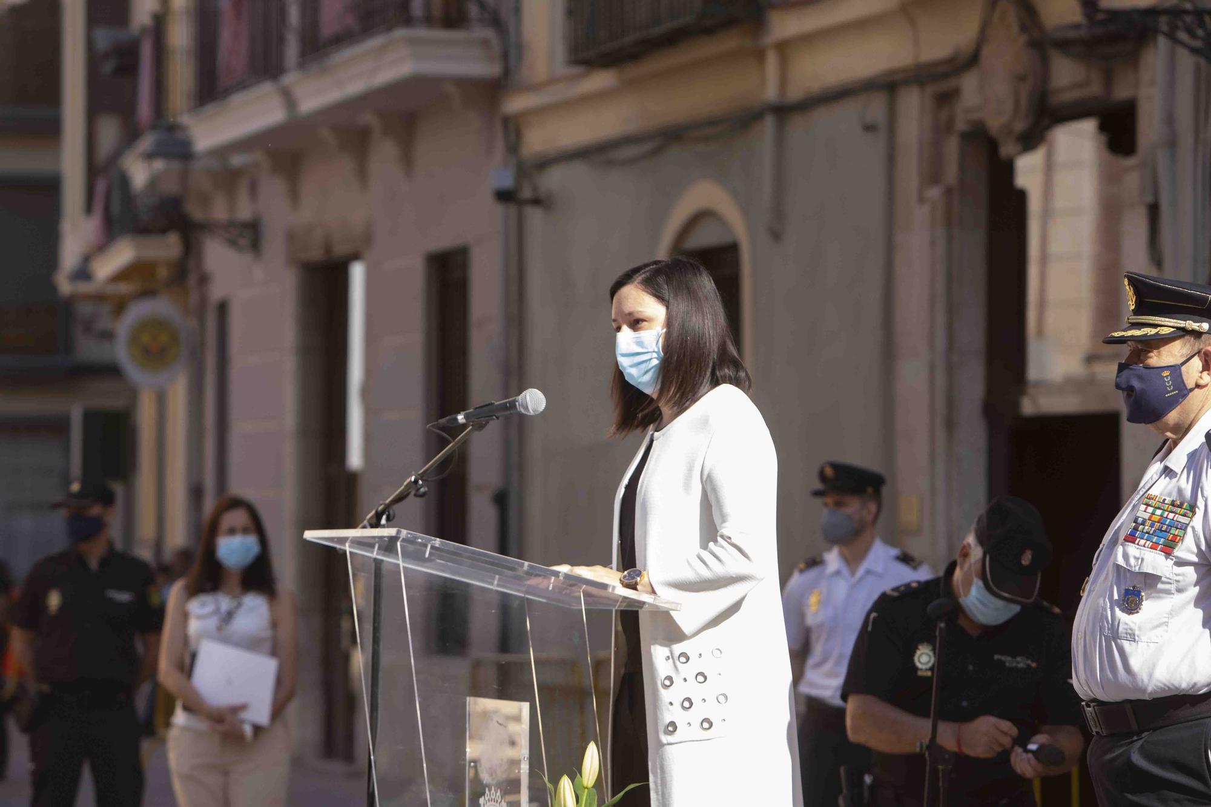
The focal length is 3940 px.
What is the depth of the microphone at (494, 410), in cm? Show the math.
Edges: (431, 423), (546, 405)
Real size across the view ≈ 24.4 cm
Apparent size = √((546 − 431)² + (423 − 405)²) = 116 px
Distance = focal length × real size ÷ apparent size = 3940 × 24.4 ÷ 116 = 828.8 cm
